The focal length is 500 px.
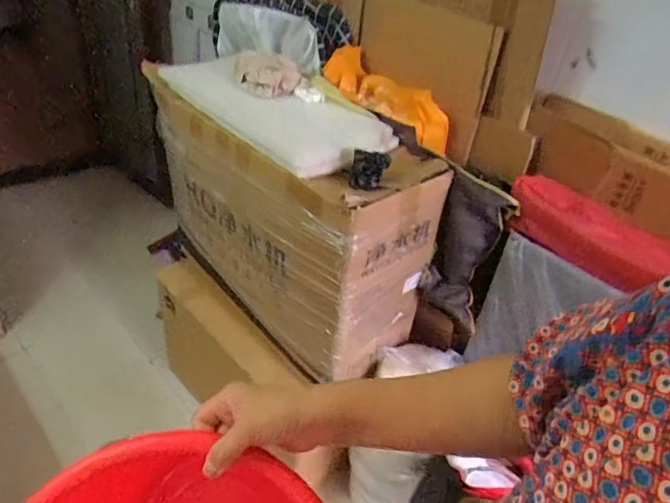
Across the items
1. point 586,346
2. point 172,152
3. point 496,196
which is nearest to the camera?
point 586,346

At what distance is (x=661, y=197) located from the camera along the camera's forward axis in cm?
81.4

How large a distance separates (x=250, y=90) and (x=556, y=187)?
0.69m

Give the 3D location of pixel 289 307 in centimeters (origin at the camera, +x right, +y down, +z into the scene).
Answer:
(-10.0, 12.5, 110.5)

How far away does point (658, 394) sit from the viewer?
252 millimetres

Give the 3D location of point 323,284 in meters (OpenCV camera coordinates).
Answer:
(-0.022, 0.063, 0.952)

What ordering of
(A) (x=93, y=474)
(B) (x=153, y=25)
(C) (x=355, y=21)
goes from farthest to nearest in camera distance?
1. (B) (x=153, y=25)
2. (C) (x=355, y=21)
3. (A) (x=93, y=474)

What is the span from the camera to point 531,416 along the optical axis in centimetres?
37.9

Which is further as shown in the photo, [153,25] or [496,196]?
[153,25]

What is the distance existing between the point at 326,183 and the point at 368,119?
201 mm

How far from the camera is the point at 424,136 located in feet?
3.71

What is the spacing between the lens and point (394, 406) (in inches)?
17.54

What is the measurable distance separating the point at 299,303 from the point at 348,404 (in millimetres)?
629

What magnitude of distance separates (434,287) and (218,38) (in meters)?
0.94

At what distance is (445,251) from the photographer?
1.04 m

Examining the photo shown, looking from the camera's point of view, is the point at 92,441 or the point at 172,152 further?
the point at 92,441

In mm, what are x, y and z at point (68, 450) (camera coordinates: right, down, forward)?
(-778, 579, 1460)

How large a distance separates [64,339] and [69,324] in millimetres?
59

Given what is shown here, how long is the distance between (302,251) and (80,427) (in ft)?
3.25

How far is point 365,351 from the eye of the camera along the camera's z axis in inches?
43.74

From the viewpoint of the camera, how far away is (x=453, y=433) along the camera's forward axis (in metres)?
0.45

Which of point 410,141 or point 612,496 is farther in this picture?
point 410,141

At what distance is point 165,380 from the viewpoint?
1.74m
